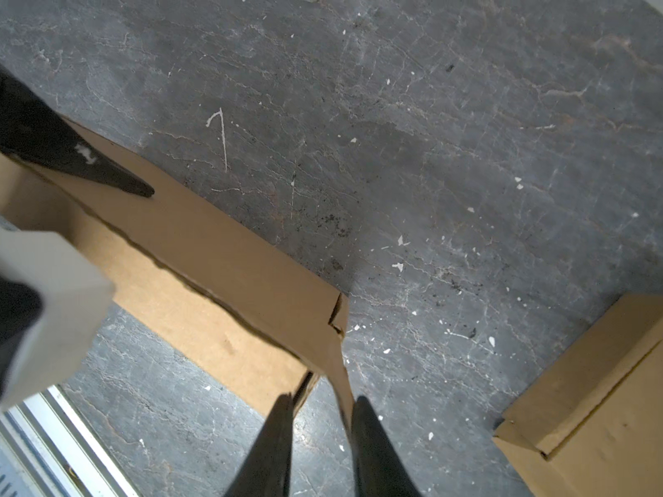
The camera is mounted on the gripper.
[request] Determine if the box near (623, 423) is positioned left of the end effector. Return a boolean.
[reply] false
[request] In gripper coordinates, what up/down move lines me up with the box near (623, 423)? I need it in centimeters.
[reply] down 11.6 cm
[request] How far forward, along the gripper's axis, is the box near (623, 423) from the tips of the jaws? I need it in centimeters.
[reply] approximately 6.9 cm
